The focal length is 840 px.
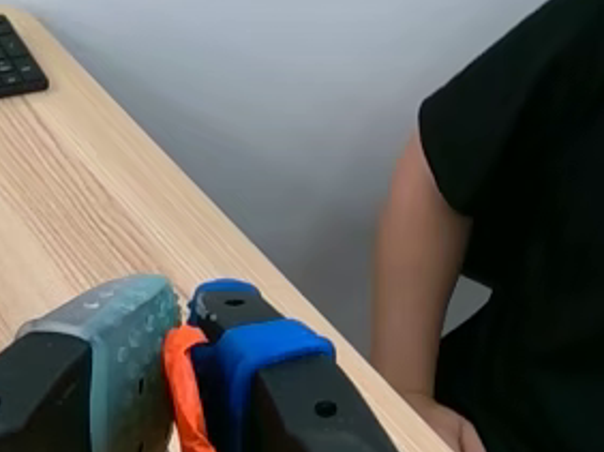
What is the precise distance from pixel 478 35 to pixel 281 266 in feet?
1.23

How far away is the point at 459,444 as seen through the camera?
70.9 cm

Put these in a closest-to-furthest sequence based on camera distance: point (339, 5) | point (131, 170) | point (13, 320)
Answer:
point (13, 320) < point (131, 170) < point (339, 5)

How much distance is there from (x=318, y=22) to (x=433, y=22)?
116mm

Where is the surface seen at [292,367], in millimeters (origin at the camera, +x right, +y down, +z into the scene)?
(-1, 17, 100)

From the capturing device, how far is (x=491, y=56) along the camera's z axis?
71.0 centimetres

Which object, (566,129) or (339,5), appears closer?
(566,129)

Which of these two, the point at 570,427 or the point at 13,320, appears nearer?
the point at 13,320

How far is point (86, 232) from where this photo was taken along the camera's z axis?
2.098 ft

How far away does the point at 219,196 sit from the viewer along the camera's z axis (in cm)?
100.5

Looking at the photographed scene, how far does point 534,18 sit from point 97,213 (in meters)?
0.38

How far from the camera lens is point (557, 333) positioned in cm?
68.0

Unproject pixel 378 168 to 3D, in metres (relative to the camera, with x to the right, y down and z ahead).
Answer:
(0.086, -0.065, 0.972)

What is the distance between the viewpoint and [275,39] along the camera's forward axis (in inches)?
34.68

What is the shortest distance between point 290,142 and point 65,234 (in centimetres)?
37.7

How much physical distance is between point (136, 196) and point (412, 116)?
1.203 ft

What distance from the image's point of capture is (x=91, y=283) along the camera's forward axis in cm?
59.8

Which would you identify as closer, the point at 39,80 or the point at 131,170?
the point at 131,170

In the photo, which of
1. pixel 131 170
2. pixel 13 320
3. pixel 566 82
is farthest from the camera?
pixel 131 170

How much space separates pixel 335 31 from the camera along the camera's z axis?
2.865 ft

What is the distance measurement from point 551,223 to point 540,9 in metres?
0.17

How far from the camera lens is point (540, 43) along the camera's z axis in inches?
26.39

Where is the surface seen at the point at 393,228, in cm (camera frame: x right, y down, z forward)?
(8.3, 0.3, 78.2)
